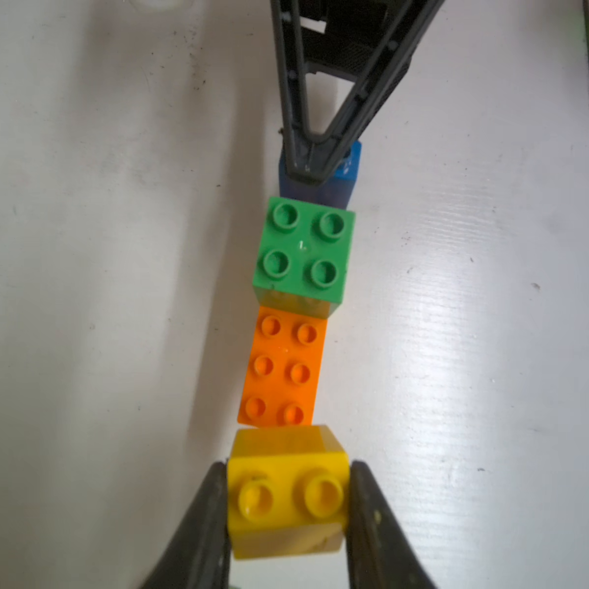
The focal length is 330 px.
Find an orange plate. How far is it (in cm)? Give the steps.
Location: (282, 373)
Edges: (248, 364), (318, 377)
Size in the image = sqrt((318 - 248)**2 + (377 - 364)**2) = 71 px
Real size ~ 2.9 cm
Distance = focal length * real size / size in the image = 330 * 2.9 / 71 = 13.5 cm
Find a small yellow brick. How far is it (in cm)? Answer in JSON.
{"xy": [289, 465], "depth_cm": 8.7}
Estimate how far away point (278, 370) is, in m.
0.13
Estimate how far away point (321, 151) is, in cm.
13.1
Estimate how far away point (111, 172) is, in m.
0.22
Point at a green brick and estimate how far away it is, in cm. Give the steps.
Location: (299, 281)
Edges: (259, 249), (347, 267)
Size in the image = sqrt((347 - 259)**2 + (267 - 249)**2) = 90 px
Real size ~ 3.1 cm
Distance = focal length * real size / size in the image = 330 * 3.1 / 90 = 11.4 cm
